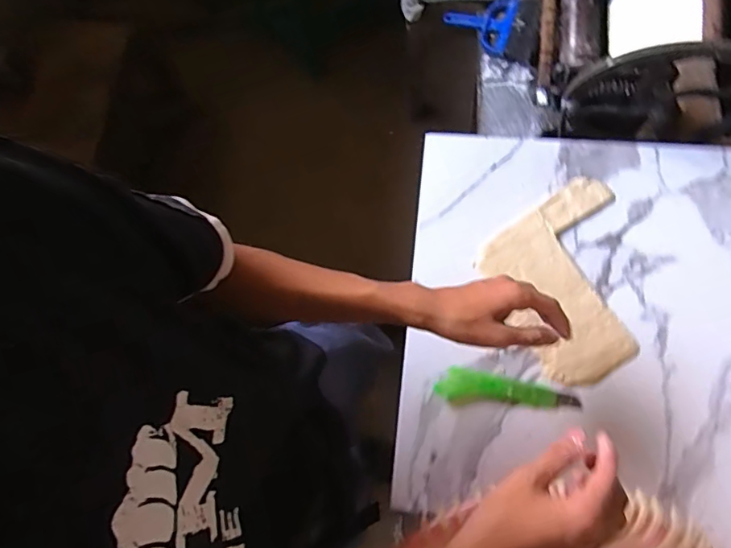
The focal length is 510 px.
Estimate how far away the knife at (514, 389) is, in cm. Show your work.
Opposite edges: (433, 392), (576, 397)
True span parallel to the image plane ≈ 17.6 cm
Apparent span = √((576 - 433)² + (397 - 392)²) = 143 px
Depth = focal length × true span / apparent span = 510 × 17.6 / 143 = 62.8 cm
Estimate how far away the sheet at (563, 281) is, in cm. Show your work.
Opposite edges: (530, 210), (626, 363)
True span parallel to the image plane ≈ 23.3 cm
Apparent span = √((626 - 530)² + (363 - 210)²) = 181 px
Depth = focal length × true span / apparent span = 510 × 23.3 / 181 = 65.7 cm
